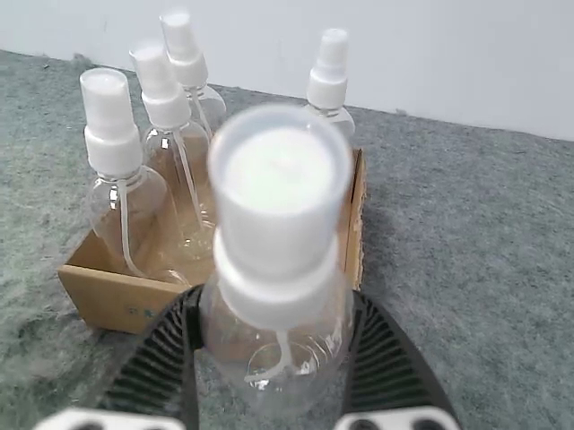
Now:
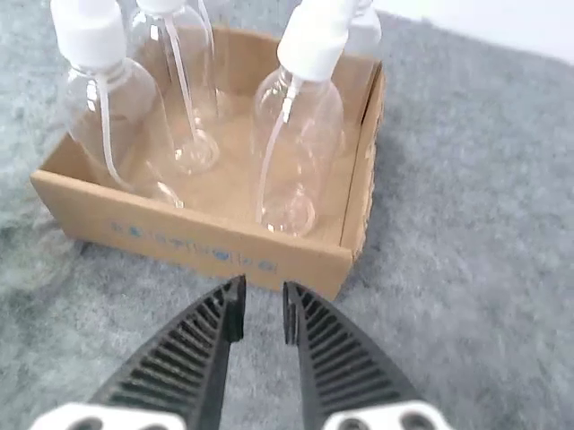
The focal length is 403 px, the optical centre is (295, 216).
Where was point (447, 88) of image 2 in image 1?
[425, 165]
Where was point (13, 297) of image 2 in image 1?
[37, 386]
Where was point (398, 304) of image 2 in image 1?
hidden
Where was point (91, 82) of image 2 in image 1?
[113, 187]
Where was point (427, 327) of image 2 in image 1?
hidden
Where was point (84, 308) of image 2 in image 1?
hidden
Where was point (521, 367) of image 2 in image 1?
[530, 419]
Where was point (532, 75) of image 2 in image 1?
[502, 148]
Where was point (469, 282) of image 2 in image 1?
[468, 339]
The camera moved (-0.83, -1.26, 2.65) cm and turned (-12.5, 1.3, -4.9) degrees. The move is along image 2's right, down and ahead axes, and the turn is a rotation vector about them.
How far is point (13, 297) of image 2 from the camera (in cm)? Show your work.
Same point in image 1: (37, 386)
Lens distortion: small
Corrected for the turn = (37, 386) rotated by (12.5, -1.3, 4.9) degrees = (30, 270)
Parallax in y = 270 - 297 = -27 px
Pixels from centre = 270 - 216 = 54 px
Depth = (focal length * move down - pixels from centre * move ahead) / parallax = (403 * (-1.26) - 54 * 2.65) / (-27) = (-507.78 - 143.1) / (-27) = -650.88 / (-27) = 24.1 cm
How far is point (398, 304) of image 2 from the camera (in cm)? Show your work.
Same point in image 1: hidden, so can't triangulate
Depth by eye: about 26.0 cm
